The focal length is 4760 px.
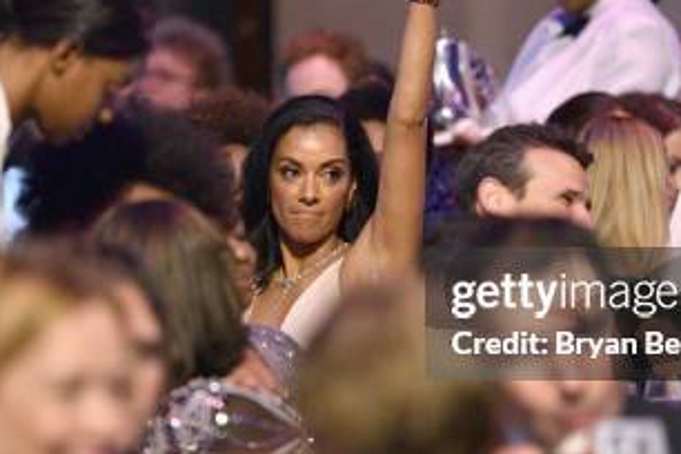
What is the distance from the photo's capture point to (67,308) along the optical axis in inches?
248

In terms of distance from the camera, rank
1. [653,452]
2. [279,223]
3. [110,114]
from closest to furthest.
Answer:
[653,452] < [110,114] < [279,223]

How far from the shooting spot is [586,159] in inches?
429

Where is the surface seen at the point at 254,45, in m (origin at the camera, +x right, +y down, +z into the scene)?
(-0.41, -0.88, 23.02)

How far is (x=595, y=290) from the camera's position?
23.8 ft

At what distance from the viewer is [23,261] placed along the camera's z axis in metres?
6.40

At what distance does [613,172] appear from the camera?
11.7 metres

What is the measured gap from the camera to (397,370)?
5.68 m

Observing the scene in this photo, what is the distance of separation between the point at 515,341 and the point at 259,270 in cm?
501

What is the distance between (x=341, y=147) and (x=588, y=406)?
5.22m

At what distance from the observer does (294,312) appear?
11179 mm

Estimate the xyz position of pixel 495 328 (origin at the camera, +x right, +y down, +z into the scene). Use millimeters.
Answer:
(222, 146, 6841)

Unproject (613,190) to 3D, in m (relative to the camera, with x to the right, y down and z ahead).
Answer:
(0.67, -0.09, 11.66)

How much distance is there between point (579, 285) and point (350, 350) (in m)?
1.47

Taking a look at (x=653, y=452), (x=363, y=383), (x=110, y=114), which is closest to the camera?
(x=363, y=383)

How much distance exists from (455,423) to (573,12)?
941cm

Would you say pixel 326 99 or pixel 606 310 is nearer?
pixel 606 310

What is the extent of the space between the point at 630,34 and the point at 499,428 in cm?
879

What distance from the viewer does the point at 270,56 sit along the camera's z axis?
896 inches

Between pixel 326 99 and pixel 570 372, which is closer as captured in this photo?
pixel 570 372

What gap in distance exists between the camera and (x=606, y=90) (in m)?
14.6

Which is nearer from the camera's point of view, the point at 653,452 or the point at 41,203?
the point at 653,452

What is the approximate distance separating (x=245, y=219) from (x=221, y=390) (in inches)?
126
